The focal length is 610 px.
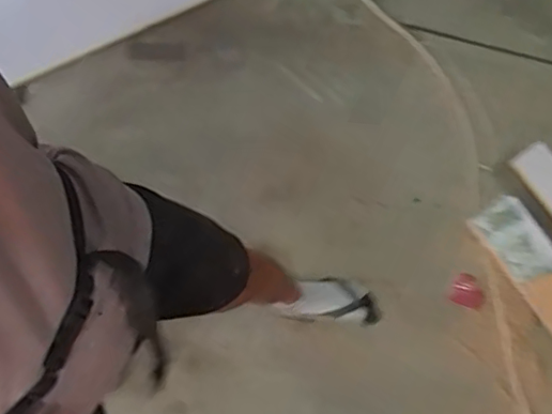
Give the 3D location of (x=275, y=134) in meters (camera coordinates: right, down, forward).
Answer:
(-0.001, -0.214, 1.774)

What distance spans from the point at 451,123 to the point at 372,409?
805 millimetres

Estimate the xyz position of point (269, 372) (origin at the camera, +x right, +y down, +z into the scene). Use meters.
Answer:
(-0.017, 0.413, 1.542)

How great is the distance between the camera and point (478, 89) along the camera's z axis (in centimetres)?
187.8

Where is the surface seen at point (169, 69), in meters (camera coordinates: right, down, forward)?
(-0.318, -0.413, 1.806)

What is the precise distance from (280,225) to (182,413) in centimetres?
53.9

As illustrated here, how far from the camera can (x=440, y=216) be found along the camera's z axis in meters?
1.642

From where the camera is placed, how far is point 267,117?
1.794 metres

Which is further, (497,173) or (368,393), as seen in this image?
(497,173)

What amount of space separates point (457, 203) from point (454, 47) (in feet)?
1.880

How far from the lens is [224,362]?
5.091 feet

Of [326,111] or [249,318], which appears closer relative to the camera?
[249,318]

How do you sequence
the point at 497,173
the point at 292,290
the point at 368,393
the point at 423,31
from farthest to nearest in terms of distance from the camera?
the point at 423,31 > the point at 497,173 > the point at 368,393 > the point at 292,290

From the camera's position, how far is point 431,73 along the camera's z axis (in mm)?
1773

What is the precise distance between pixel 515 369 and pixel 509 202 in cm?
43.4

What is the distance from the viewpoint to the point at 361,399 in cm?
149.9

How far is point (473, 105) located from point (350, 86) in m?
0.409

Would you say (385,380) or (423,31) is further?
(423,31)

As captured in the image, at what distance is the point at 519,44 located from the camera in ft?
6.187

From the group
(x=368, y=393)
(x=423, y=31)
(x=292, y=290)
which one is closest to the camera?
(x=292, y=290)

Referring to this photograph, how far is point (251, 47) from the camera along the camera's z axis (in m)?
1.882

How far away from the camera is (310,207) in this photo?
170.0cm

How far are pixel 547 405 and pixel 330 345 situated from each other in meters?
0.546
